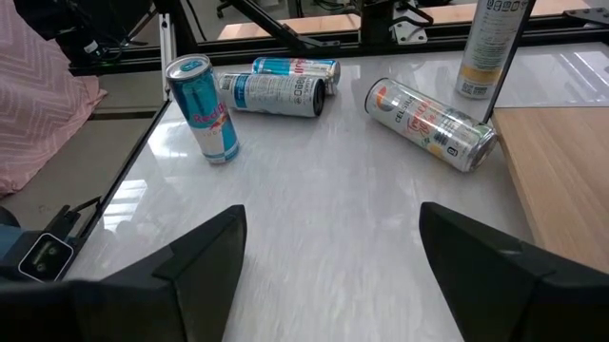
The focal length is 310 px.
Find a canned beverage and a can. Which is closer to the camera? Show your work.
Canned beverage: pixel (458, 138), depth: about 33.2 cm
Can: pixel (288, 95), depth: about 42.9 cm
Depths: 33.2 < 42.9
Answer: canned beverage
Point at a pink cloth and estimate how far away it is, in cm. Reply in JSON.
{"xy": [49, 99], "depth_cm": 185.1}
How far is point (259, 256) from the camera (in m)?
0.324
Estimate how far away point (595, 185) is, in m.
0.277
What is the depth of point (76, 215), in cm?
36.6
